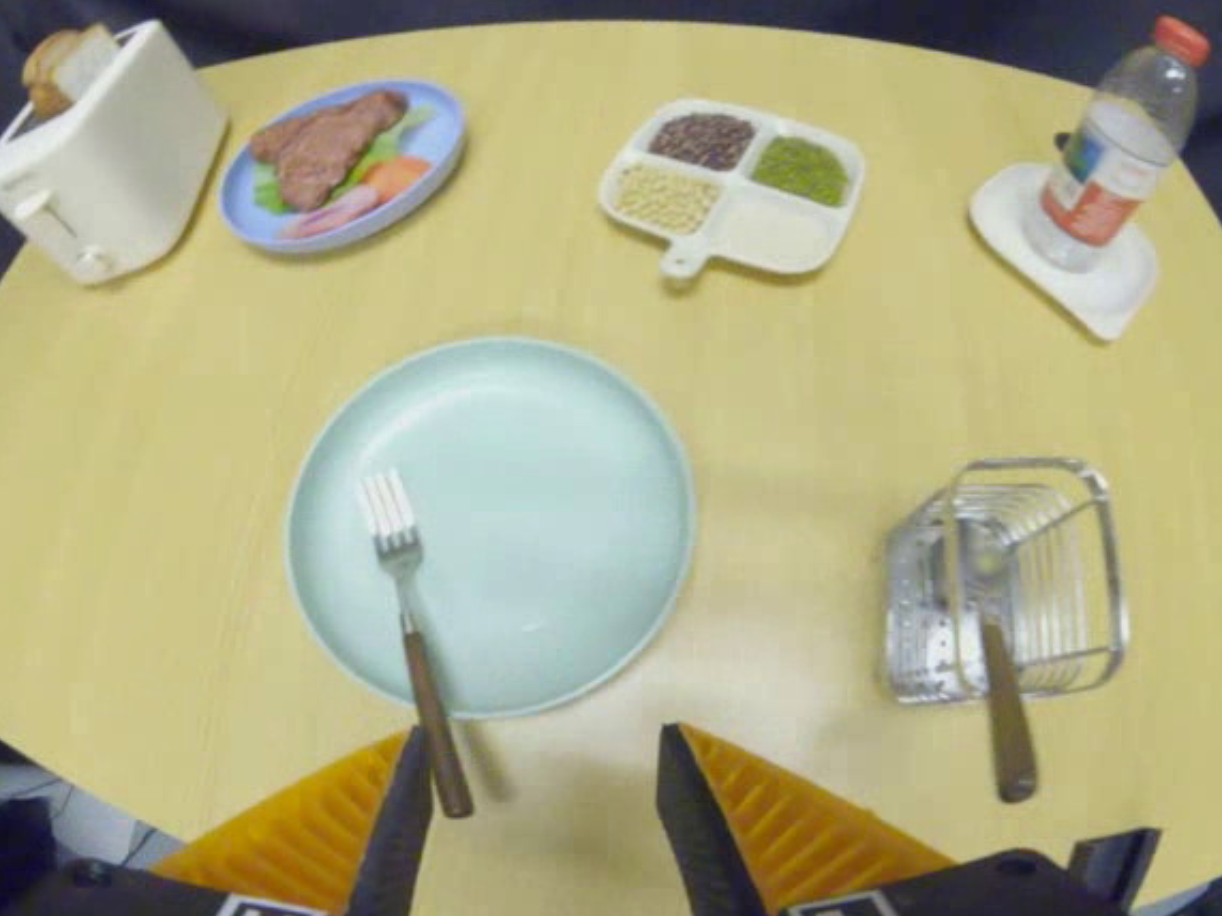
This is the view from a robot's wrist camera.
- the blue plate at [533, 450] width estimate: 20.1 centimeters
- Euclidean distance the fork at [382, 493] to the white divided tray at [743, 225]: 28.2 centimeters
